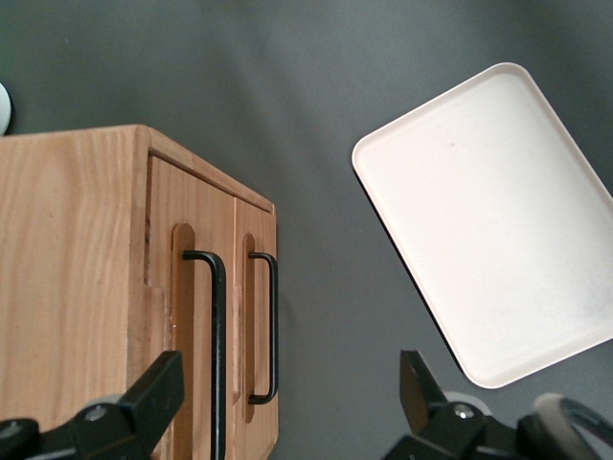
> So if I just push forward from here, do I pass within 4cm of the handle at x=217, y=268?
no
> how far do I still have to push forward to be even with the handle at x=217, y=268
approximately 12.1cm
